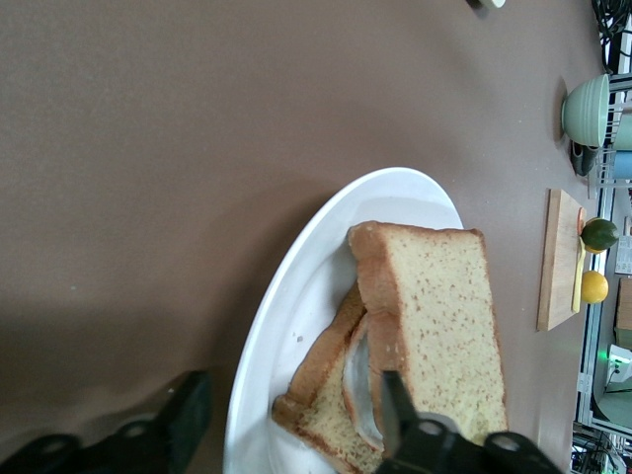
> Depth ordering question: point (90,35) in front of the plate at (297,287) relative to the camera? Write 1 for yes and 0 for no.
1
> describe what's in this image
A gripper is over a white plate with sliced bread on a brownish surface, with a wooden board, a yellow fruit, a green fruit and a pale green bowl in the background.
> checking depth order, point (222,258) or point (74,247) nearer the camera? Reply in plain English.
Between point (222,258) and point (74,247), the one that comes first in depth is point (74,247).
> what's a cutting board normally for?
It gives you a surface to chop or slice food on.
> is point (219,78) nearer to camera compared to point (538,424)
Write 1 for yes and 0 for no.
1
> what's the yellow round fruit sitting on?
a wooden cutting board
